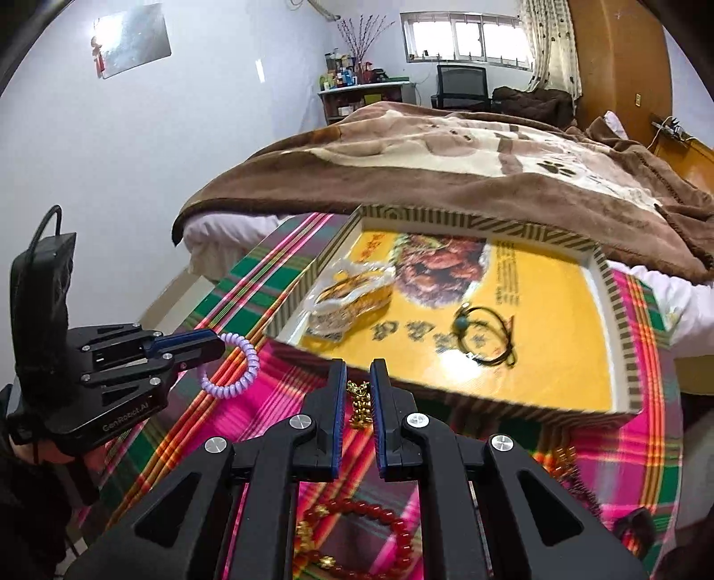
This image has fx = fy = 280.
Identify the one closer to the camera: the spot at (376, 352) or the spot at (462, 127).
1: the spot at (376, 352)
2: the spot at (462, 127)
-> 1
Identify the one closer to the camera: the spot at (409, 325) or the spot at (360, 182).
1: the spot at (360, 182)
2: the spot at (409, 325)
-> 2
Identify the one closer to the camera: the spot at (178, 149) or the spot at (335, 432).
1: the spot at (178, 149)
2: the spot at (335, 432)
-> 2
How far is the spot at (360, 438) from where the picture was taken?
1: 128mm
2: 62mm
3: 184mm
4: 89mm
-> 3
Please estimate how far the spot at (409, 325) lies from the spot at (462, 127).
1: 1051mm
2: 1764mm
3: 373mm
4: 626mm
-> 1
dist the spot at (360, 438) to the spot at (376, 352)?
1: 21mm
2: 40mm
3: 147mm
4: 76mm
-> 4
